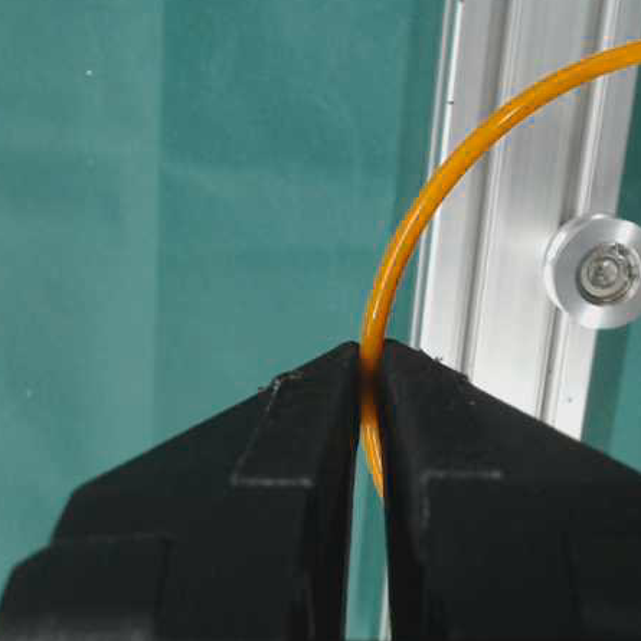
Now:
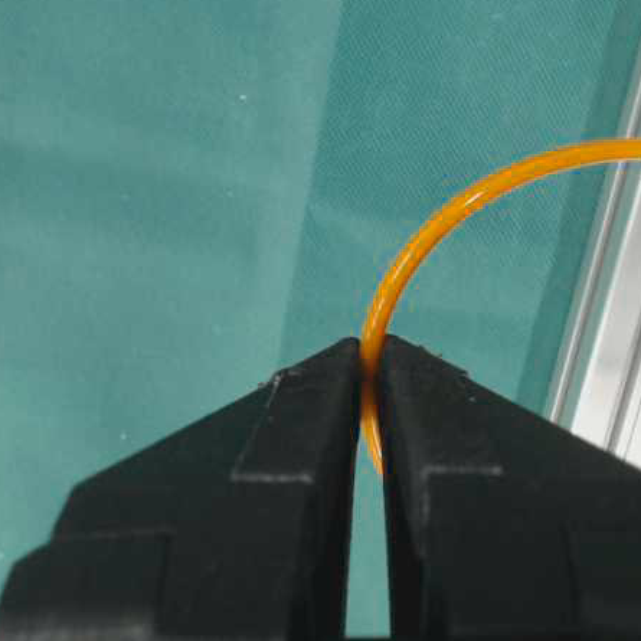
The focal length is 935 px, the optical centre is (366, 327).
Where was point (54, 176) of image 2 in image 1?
out of view
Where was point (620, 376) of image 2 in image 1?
[461, 285]
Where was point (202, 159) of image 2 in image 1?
[61, 133]
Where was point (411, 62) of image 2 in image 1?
[236, 23]
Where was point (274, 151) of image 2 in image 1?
[124, 119]
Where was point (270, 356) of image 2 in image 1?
[149, 307]
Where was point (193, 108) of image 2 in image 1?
[46, 88]
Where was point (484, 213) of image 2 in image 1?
[326, 155]
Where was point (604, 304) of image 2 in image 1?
[434, 222]
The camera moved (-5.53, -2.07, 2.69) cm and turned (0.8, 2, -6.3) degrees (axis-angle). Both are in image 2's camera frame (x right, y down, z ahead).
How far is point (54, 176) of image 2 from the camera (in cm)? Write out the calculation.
Same point in image 1: out of view, so can't triangulate
Depth: about 27.6 cm
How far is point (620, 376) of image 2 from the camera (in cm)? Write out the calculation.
Same point in image 1: (461, 285)
Lens distortion: small
Without the rotation = (461, 285) rotated by (-0.8, -2, 6.3) degrees = (431, 307)
Disparity in x = 431 - 620 = -189 px
Pixels from centre = 431 - 366 = 65 px
Depth = (focal length * move right - pixels from centre * move ahead) / disparity = (935 * (-5.53) - 65 * 2.69) / (-189) = (-5170.55 - 174.85) / (-189) = -5345.4 / (-189) = 28.3 cm
